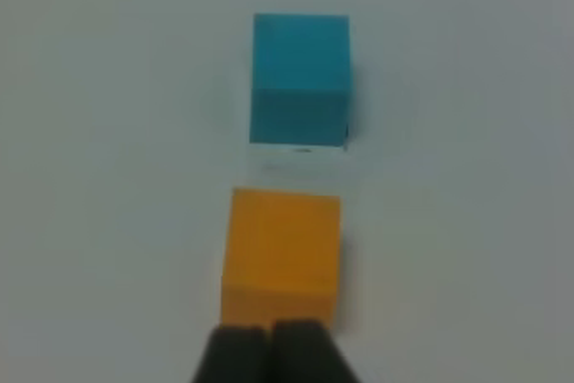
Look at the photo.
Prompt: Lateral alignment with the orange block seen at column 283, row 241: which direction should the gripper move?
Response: Right.

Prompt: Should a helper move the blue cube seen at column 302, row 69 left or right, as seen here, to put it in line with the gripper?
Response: Left.

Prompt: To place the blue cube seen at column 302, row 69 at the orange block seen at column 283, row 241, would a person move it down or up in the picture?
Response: Down.

